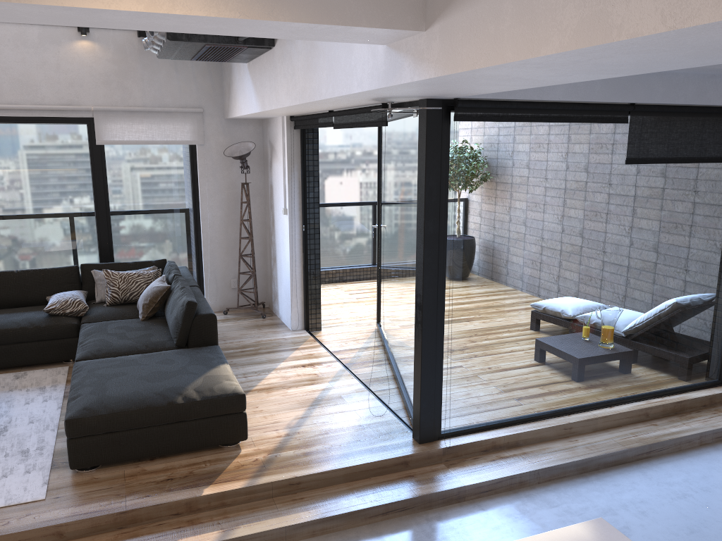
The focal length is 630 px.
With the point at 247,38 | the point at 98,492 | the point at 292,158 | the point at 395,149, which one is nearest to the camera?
the point at 98,492

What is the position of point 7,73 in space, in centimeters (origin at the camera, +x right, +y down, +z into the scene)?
(-322, -188, 570)

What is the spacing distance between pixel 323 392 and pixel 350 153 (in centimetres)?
3989

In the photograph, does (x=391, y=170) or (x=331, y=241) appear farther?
(x=331, y=241)

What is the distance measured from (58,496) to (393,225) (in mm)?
2998

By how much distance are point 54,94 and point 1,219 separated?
1.30 meters

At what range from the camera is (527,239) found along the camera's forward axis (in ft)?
12.7

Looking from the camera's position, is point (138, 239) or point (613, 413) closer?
point (613, 413)

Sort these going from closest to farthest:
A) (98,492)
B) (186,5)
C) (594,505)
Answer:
(186,5)
(98,492)
(594,505)

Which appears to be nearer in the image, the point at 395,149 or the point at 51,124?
the point at 395,149

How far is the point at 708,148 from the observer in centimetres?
415

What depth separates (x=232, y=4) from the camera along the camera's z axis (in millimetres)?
2060

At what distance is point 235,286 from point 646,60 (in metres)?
5.55

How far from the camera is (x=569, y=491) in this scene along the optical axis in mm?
3698

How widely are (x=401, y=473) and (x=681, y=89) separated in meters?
2.92

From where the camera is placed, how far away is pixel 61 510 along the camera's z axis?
316 centimetres

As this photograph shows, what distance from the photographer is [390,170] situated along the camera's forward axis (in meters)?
5.20

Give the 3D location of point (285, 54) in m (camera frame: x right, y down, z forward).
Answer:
(-0.49, -1.48, 4.11)

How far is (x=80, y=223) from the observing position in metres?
6.25

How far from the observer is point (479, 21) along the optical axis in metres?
1.99

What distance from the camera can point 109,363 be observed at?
4.18m

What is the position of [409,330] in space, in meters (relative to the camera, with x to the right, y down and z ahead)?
(0.33, 0.35, 4.32)

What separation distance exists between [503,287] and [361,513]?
159cm
